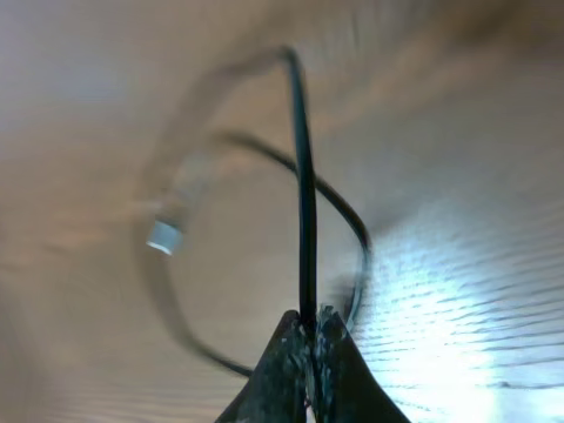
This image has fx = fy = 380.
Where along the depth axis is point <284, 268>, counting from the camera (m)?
0.246

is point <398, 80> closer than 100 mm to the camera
no

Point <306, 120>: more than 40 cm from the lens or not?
no

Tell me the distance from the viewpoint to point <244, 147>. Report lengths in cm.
23.8

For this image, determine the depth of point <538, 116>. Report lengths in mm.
162

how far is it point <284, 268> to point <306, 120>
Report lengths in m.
0.094

